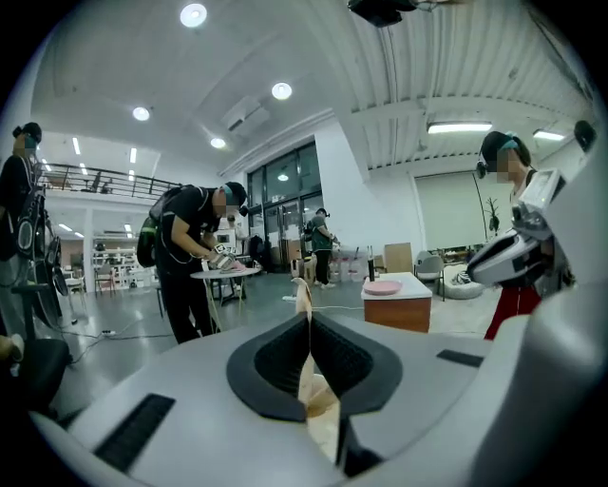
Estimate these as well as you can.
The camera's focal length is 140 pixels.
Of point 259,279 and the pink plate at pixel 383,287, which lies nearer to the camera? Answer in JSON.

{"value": "pink plate at pixel 383,287"}

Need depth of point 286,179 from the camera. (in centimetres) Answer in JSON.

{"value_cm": 460.7}

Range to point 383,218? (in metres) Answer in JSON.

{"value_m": 3.272}

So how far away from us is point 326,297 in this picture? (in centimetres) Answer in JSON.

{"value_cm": 221.7}

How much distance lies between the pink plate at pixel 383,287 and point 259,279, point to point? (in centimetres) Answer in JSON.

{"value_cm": 339.4}

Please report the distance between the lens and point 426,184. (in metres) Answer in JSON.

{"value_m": 2.796}

